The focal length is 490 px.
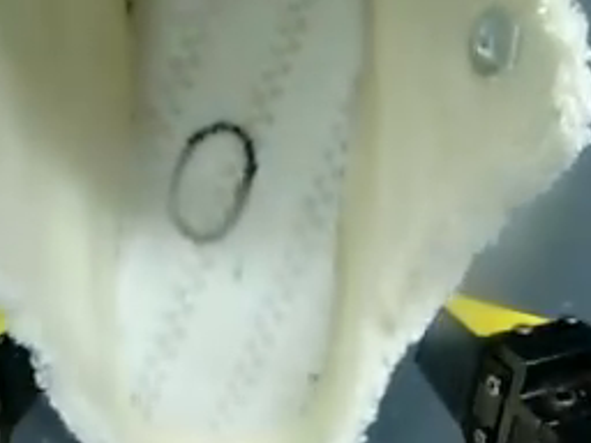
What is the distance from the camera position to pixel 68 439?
147 millimetres

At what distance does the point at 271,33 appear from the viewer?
5.00 inches

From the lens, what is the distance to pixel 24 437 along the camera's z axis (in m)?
0.145

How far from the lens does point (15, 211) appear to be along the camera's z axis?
7.2 centimetres

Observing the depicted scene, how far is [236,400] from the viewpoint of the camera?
14.1 cm

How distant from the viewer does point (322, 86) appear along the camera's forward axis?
131 millimetres

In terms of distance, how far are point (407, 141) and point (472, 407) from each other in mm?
55

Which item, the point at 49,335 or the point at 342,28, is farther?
the point at 342,28

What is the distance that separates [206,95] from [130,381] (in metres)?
0.086

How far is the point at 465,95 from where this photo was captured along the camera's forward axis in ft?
0.225

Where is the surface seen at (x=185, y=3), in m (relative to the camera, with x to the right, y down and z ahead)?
(-0.030, -0.059, 0.122)

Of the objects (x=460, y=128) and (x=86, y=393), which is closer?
(x=460, y=128)

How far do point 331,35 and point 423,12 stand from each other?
5.6 centimetres

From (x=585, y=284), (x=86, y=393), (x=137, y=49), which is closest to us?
(x=86, y=393)

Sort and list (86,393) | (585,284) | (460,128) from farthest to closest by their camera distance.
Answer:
(585,284) > (86,393) > (460,128)

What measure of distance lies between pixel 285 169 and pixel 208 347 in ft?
0.181

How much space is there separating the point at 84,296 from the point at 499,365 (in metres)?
0.087

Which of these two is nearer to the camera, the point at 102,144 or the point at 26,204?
the point at 26,204

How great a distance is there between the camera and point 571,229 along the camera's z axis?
0.552 ft

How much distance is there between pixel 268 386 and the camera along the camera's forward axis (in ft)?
0.464

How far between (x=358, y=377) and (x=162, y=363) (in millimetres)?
63

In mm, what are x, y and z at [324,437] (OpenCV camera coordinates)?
(8, 52, 110)

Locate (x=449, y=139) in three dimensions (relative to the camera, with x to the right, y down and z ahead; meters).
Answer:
(0.024, -0.012, 0.074)
